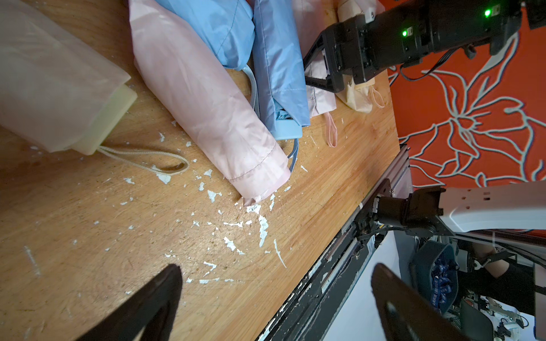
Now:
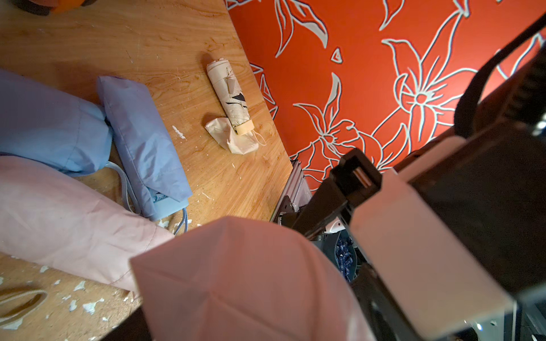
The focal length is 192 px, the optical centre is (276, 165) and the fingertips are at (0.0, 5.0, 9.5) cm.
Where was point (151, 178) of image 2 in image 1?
[280, 90]
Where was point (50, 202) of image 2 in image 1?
[207, 70]
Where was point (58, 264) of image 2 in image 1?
[200, 139]
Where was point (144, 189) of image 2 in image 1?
[271, 101]
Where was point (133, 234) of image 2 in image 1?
[259, 136]
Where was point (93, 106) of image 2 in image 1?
[246, 3]
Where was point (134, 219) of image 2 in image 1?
[261, 123]
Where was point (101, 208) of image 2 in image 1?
[240, 98]
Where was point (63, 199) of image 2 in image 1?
[215, 73]
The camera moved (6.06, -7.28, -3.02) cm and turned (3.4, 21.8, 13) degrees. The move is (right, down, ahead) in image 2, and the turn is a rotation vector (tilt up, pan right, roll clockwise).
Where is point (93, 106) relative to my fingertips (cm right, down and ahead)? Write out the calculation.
Match in image 1: (246, 3)
Lens distortion: small
Without the rotation = (246, 3) rotated by (-3.4, -21.8, -13) degrees = (124, 15)
Parallax in y = 15 − 106 = -91 px
Pixels from centre = 15 − 165 = -150 px
Depth = (focal length × move down − pixels from centre × move ahead) / parallax = (192 × (-7.28) − (-150) × (-3.02)) / (-91) = (-1397.76 − 453) / (-91) = -1850.76 / (-91) = 20.3 cm
Right of the camera ≈ -19.5 cm
Down from the camera ≈ -5.8 cm
Offset = (right, down, depth) − fingertips = (-19.5, -5.8, 20.3) − (0.0, 5.0, 9.5) = (-19.5, -10.8, 10.8) cm
Would the fingertips close on that exact spot? no
